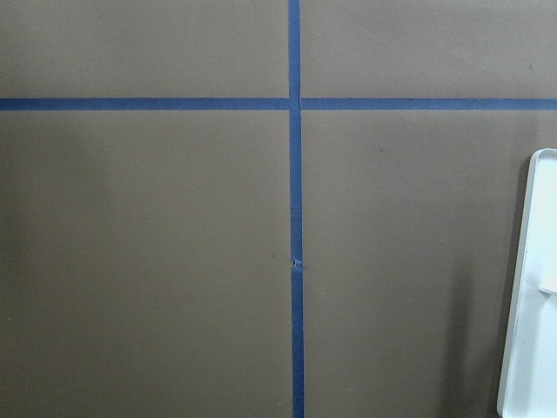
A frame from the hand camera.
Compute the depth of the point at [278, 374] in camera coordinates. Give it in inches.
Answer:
13.6
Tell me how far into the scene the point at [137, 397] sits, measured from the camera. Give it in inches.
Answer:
13.3
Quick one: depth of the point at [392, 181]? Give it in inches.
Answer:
13.5
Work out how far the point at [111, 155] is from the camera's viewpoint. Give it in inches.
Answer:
12.9
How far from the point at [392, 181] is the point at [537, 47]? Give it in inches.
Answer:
6.8
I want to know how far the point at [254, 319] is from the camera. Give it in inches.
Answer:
13.4
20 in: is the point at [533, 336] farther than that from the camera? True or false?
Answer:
False
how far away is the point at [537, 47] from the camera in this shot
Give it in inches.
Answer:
13.6
